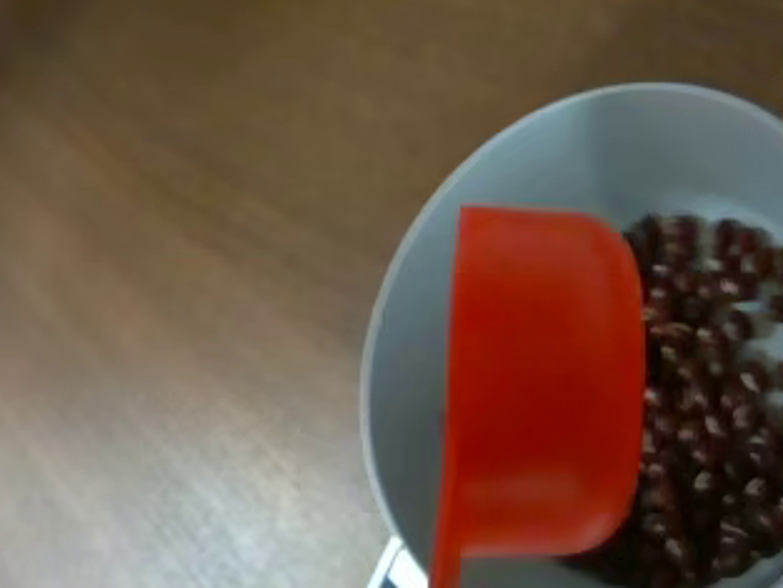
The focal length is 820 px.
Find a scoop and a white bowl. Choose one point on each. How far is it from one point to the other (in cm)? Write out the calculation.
Scoop: pixel (546, 299), depth ~ 13.0 cm
White bowl: pixel (629, 151), depth ~ 19.0 cm
Offset across the image ~ 4.7 cm
Depth offset = 19.0 - 13.0 = 6.0 cm
Straight-line distance = sqrt(offset across the image**2 + depth offset**2) = sqrt(4.7**2 + 6.0**2) = 7.6 cm
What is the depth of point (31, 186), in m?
0.572
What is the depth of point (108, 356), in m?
0.458
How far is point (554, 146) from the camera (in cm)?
19.1
